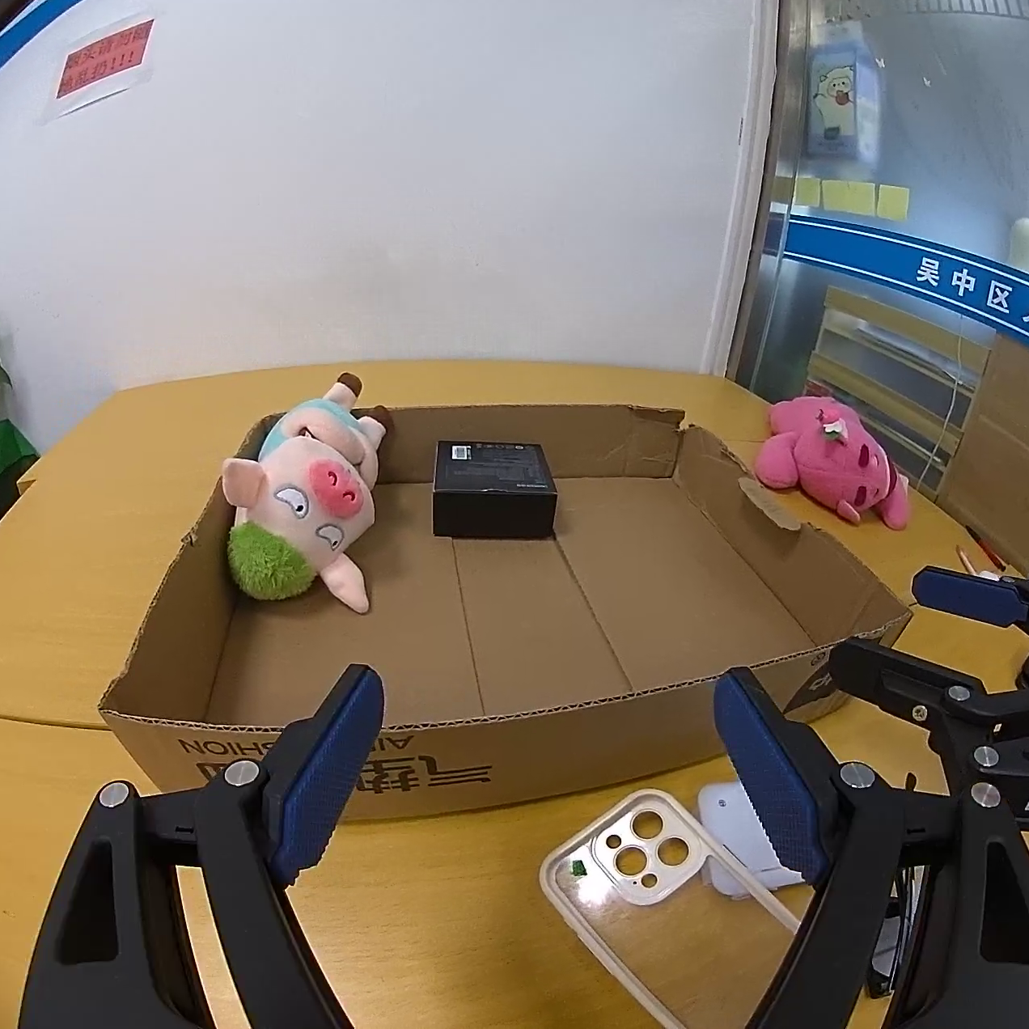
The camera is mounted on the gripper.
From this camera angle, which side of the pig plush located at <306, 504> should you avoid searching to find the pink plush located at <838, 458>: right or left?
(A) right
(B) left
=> B
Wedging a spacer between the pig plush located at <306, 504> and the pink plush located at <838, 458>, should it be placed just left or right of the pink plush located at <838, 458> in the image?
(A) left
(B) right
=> A
